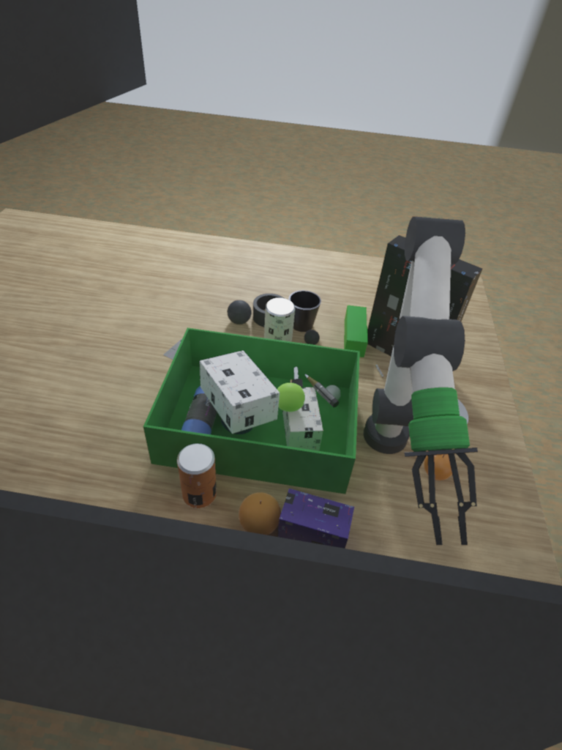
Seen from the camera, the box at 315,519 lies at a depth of 0.85 m.
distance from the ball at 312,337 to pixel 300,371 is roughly 0.13 m
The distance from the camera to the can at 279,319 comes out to 1.21 m.
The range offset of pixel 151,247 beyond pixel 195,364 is 0.39 m.
